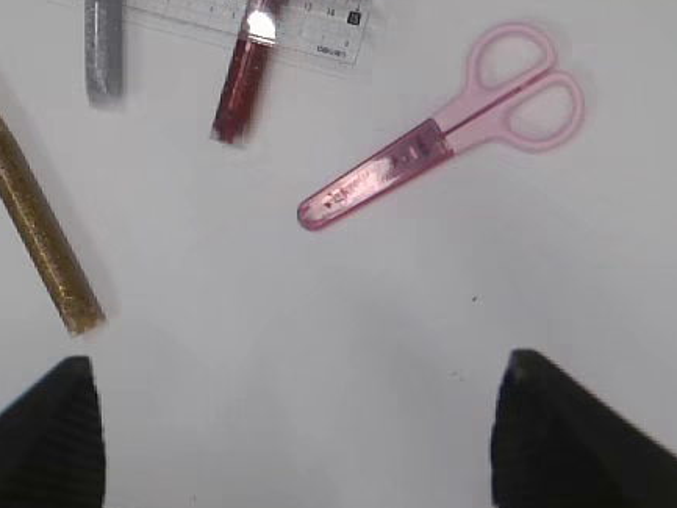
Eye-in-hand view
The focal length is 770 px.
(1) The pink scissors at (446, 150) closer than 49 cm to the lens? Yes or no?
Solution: Yes.
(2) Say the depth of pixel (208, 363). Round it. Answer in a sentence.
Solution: I'd say 33 cm.
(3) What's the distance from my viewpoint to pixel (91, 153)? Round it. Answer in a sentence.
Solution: Pixel (91, 153) sits about 34 cm away.
